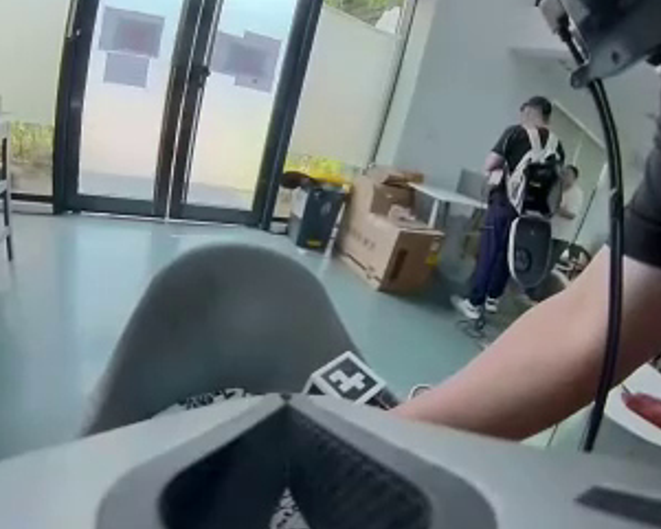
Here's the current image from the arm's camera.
How far off is the spot at pixel <446, 251> from whoever took this picture, in m? No need to be exact. Just the number.
=> 3.0
Estimate depth: the spot at pixel <185, 257>. (Unit: m) No need to be exact. Just the number.
=> 0.4
Find out if the spot at pixel <60, 172> is farther than 4 m from the camera
=> No
Now determine: the spot at pixel <400, 64> or the spot at pixel <249, 308>, which is farther from the camera?
=> spot at pixel <400, 64>
Estimate how far from the lens the spot at pixel <84, 165> is. (Unit: m) No need to be exact. Just the number.
=> 1.9
What depth does the camera see the spot at pixel <20, 194> at, in m? No need to be exact. Just the number.
=> 1.7
